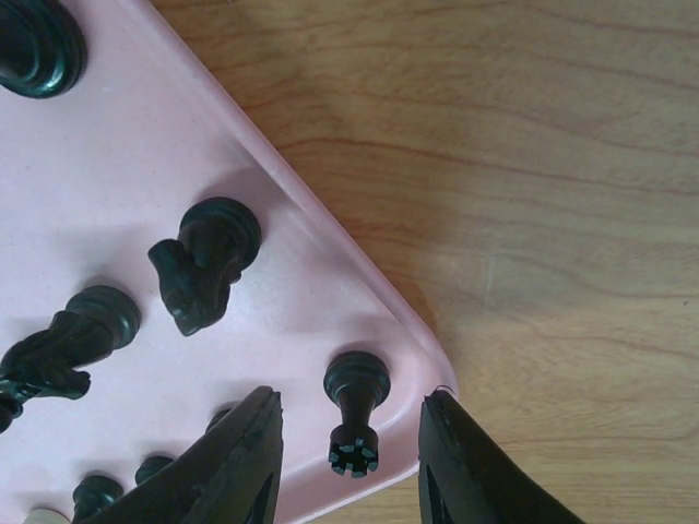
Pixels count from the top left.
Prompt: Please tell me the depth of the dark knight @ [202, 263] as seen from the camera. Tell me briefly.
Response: Approximately 3.1 inches.

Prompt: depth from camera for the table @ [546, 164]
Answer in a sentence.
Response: That's 3.5 inches.

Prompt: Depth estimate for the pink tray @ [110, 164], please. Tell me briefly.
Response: 3.6 inches, roughly.

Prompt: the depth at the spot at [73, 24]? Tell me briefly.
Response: Somewhere near 3.1 inches.

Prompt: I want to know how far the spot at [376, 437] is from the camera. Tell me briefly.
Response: About 3.8 inches from the camera.

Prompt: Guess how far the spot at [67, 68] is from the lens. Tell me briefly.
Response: 3.1 inches, roughly.

